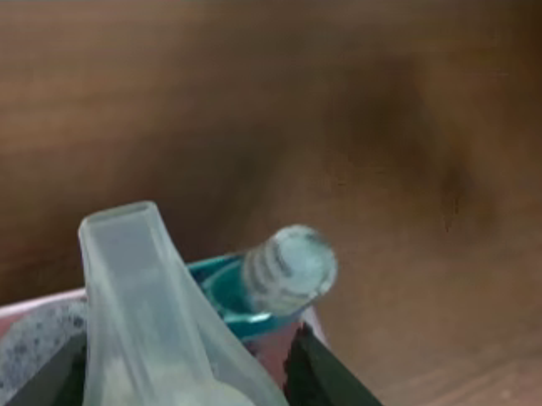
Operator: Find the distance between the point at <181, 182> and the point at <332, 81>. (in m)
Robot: 0.209m
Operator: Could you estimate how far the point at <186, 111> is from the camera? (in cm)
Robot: 45.7cm
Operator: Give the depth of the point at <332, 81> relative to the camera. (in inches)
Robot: 21.6in
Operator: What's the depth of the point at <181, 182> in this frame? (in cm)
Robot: 42.6cm
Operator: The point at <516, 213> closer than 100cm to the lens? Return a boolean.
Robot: True
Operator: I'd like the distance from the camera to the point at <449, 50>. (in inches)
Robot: 25.8in
